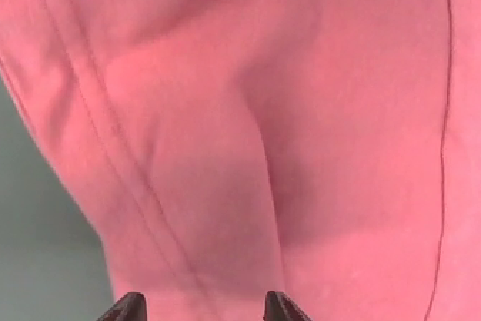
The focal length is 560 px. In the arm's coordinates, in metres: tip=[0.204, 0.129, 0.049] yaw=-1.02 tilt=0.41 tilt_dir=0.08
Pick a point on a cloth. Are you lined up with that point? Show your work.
Cloth: pixel (378, 102)
Where the gripper would land: (190, 260)
Offset right in the image ≈ 0.056 m
Offset up in the image ≈ 0.044 m
Image right, in the arm's axes = (cos(yaw), sin(yaw)) = (cos(-1.02), sin(-1.02)) = (0.523, -0.852)
Image up, in the arm's axes = (-sin(yaw), cos(yaw)) = (0.852, 0.523)
Move = offset right · image right + offset up · image up = 0.056 · (0.523, -0.852) + 0.044 · (0.852, 0.523) = (0.067, -0.025) m
New position = tip + move = (0.204, 0.129) + (0.067, -0.025) = (0.271, 0.104) m
Length of the move = √(0.067² + (-0.025)²) = 0.072 m
Lined up (within 0.02 m)? 0.072 ≥ 0.02, so no
